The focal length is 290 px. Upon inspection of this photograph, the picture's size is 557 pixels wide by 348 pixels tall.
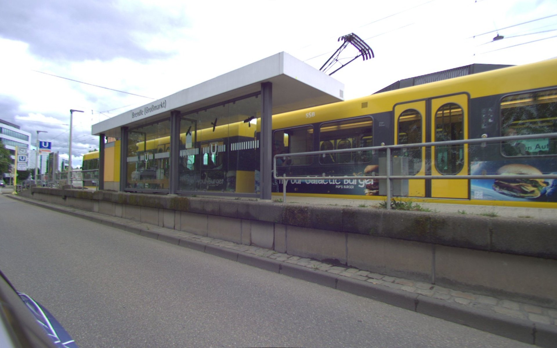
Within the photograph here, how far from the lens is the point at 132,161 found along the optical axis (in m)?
10.1

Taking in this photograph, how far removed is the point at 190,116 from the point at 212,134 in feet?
7.65

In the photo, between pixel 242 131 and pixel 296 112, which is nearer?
pixel 296 112

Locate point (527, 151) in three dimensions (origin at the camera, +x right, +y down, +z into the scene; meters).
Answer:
(4.43, -0.36, 5.06)

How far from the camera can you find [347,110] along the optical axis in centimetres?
728

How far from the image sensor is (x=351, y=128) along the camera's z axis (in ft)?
30.9

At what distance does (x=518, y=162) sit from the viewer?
500cm

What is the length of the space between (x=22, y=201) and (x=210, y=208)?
70.6 ft

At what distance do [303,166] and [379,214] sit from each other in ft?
13.8

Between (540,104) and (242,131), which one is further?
(242,131)

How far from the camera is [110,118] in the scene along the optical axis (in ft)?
35.2

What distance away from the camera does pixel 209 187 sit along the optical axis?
35.8 feet

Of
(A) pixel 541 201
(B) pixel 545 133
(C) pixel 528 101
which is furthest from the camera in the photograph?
(C) pixel 528 101

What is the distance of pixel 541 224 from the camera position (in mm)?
2869

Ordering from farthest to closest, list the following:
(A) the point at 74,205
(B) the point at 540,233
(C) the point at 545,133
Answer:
(A) the point at 74,205 > (C) the point at 545,133 > (B) the point at 540,233

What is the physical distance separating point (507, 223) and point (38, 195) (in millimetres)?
24646

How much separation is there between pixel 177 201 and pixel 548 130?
7.01 m

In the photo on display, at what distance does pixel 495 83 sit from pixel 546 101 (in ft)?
7.31

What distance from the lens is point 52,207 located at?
15330mm

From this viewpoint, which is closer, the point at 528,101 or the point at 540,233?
the point at 540,233

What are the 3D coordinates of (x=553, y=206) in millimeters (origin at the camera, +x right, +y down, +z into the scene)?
(4510, 520, 4680)

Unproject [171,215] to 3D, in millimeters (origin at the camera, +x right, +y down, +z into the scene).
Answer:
(-2749, 1116, 7732)

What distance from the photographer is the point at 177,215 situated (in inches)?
299
